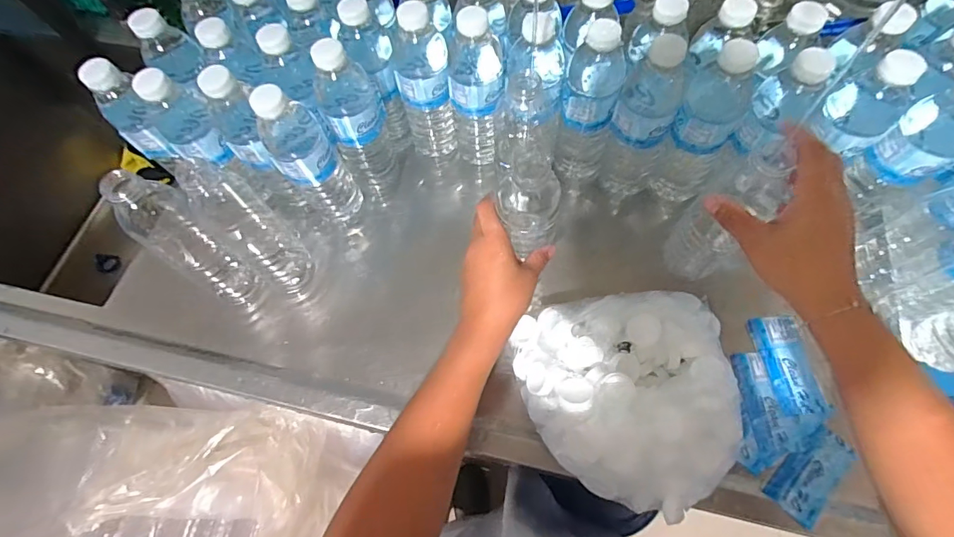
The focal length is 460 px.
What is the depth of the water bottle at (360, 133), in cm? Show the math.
Opposite edges: (318, 40), (393, 195)
Actual span: about 19.9 cm
Span in the image = sqrt((393 - 318)^2 + (195 - 40)^2) = 172 px
Depth = focal length * actual span / span in the image = 460 * 19.9 / 172 = 53.2 cm
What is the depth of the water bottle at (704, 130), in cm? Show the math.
Opposite edges: (739, 38), (676, 203)
Actual span: about 19.1 cm
Span in the image = sqrt((739 - 676)^2 + (203 - 38)^2) = 177 px
Depth = focal length * actual span / span in the image = 460 * 19.1 / 177 = 49.6 cm
